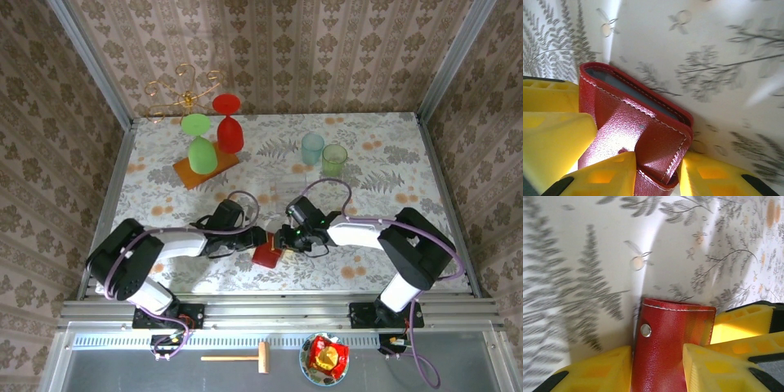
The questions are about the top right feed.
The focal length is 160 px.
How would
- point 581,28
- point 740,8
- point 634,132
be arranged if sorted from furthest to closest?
point 581,28 → point 634,132 → point 740,8

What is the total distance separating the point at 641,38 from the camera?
0.085 metres

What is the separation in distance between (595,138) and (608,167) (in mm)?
35

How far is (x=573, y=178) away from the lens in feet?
0.206

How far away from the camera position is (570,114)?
0.285 feet

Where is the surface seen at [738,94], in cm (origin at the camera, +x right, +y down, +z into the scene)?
(3.5, -0.2, 6.6)

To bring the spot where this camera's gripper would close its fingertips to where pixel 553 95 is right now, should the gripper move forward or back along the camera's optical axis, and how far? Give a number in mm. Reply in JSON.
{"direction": "forward", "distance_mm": 20}

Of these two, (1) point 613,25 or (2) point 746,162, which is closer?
(2) point 746,162

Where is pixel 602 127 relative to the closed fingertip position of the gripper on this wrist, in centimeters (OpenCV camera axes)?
(-3.2, -1.8, 0.1)

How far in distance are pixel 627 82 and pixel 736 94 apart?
5.9cm

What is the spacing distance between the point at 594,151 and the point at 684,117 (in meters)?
0.066

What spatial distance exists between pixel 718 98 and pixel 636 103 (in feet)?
0.124

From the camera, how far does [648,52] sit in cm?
8.5

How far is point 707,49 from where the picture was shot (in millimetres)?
67

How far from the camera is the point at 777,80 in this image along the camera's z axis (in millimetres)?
57

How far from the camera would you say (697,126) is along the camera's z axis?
81 mm

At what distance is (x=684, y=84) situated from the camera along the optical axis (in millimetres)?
79

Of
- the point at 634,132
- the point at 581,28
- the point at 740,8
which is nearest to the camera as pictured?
the point at 740,8

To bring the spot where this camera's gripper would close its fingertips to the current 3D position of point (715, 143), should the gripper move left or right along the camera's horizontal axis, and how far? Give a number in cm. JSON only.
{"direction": "right", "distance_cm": 2.9}

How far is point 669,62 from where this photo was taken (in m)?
0.079

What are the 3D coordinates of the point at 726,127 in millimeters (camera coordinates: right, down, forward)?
(33, 14, 73)

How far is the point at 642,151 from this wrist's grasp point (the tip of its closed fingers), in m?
0.013

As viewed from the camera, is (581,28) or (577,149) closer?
(577,149)

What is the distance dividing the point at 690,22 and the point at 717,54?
18mm

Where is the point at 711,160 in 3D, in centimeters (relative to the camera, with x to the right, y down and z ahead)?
(2.7, 3.0, 7.6)

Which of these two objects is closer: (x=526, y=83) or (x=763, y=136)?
(x=763, y=136)

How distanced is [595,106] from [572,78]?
0.066 metres
